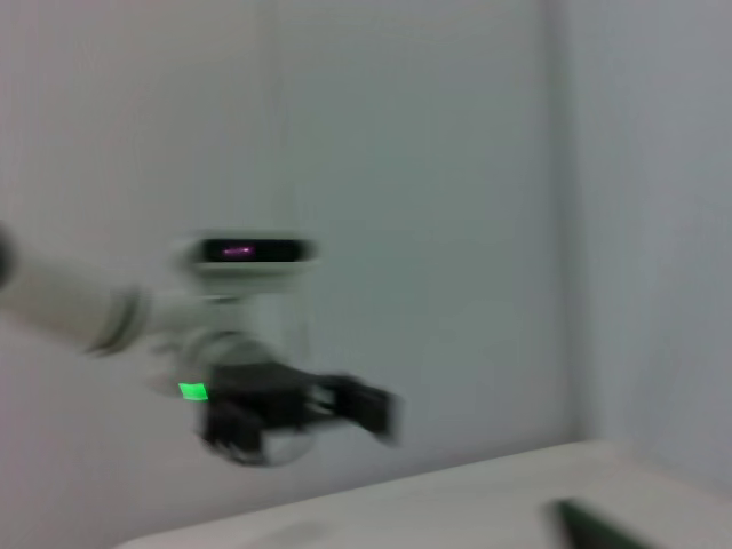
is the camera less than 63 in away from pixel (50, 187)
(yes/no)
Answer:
Yes.
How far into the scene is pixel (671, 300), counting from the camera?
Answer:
~69.3 cm.
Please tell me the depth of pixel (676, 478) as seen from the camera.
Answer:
~73.1 cm.
